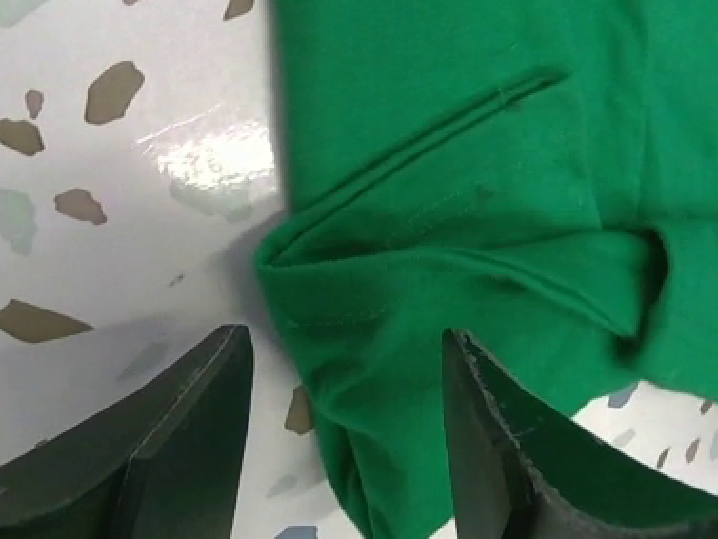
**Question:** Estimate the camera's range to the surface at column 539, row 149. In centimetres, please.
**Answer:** ~19.7 centimetres

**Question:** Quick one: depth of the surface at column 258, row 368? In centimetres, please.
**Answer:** ~17.9 centimetres

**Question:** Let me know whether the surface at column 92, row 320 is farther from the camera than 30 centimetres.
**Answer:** nope

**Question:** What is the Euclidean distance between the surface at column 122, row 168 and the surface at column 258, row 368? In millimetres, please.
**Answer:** ~59 millimetres

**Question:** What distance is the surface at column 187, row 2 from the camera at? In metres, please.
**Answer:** ~0.144 metres

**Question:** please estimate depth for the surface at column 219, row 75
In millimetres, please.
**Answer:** ~152 millimetres

